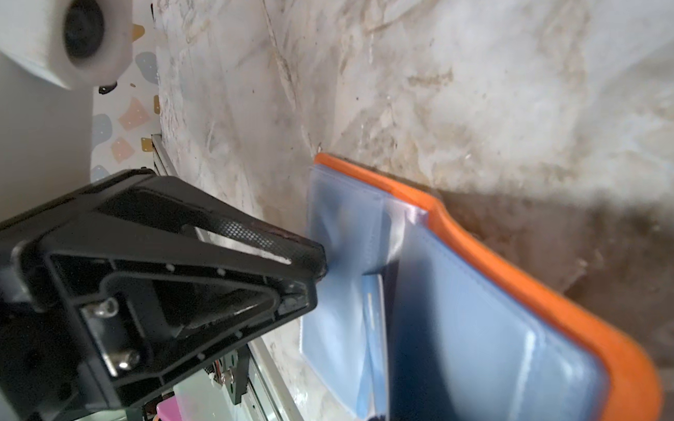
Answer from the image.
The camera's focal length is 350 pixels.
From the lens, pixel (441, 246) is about 0.09 metres away.
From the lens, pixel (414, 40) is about 0.11 metres away.
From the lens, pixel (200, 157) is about 0.36 metres away.
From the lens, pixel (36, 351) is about 0.12 metres away.
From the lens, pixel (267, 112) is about 0.21 metres away.
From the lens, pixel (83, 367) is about 0.13 metres away.
